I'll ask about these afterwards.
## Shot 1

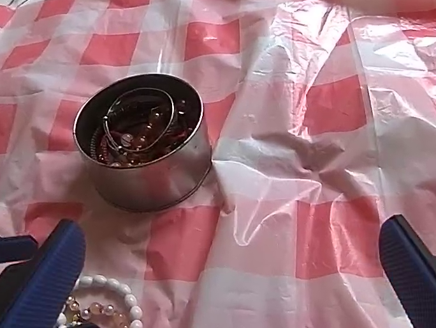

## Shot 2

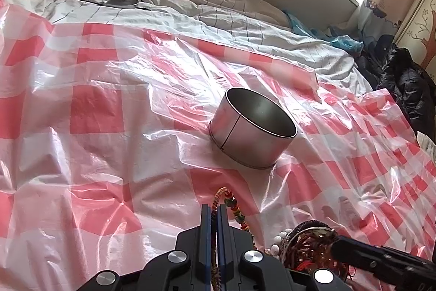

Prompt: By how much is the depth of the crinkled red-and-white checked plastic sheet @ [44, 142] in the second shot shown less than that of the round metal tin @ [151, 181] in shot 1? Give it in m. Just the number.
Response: 0.084

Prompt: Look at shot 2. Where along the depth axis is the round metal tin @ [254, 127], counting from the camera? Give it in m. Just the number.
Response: 0.229

